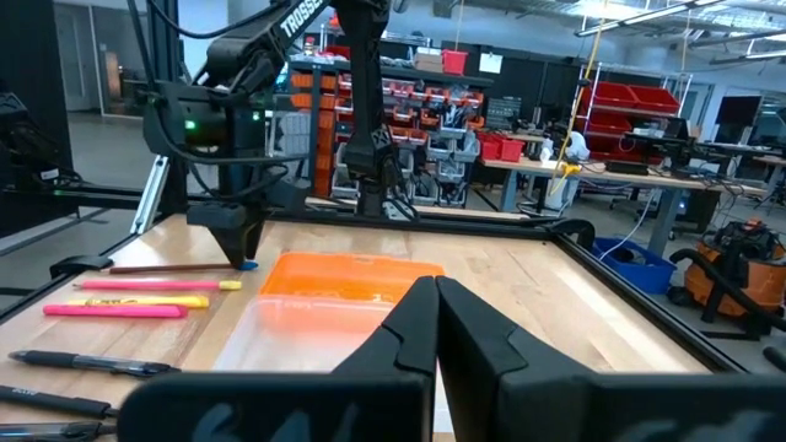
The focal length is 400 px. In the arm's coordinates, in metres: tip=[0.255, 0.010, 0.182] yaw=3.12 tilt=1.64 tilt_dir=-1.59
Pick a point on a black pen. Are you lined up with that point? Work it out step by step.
Black pen: pixel (140, 368)
Where the gripper would land if lowered straight down: below the picture
Error right in the picture ≈ -0.206 m
Error up in the picture ≈ 0.183 m
Picture right, in the arm's axes = (cos(yaw), sin(yaw)) = (cos(3.12), sin(3.12)) = (-1.000, 0.022)
Picture up, in the arm's axes = (-sin(yaw), cos(yaw)) = (-0.022, -1.000)
Move = error right * picture right + error up * picture up = -0.206 * (-1.000, 0.022) + 0.183 * (-0.022, -1.000) = (0.202, -0.188) m
New position = tip + move = (0.255, 0.010) + (0.202, -0.188) = (0.457, -0.178) m
Distance to move = sqrt(0.202^2 + (-0.188)^2) = 0.276 m
Lined up (within 0.02 m)? 0.276 >= 0.02, so no
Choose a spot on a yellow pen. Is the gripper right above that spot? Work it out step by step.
Yellow pen: pixel (189, 301)
Where the gripper would land if lowered straight down: below the picture
Error right in the picture ≈ -0.218 m
Error up in the picture ≈ 0.292 m
Picture right, in the arm's axes = (cos(yaw), sin(yaw)) = (cos(3.12), sin(3.12)) = (-1.000, 0.022)
Picture up, in the arm's axes = (-sin(yaw), cos(yaw)) = (-0.022, -1.000)
Move = error right * picture right + error up * picture up = -0.218 * (-1.000, 0.022) + 0.292 * (-0.022, -1.000) = (0.212, -0.297) m
New position = tip + move = (0.255, 0.010) + (0.212, -0.297) = (0.467, -0.287) m
Distance to move = sqrt(0.212^2 + (-0.297)^2) = 0.365 m
Lined up (within 0.02 m)? 0.365 >= 0.02, so no
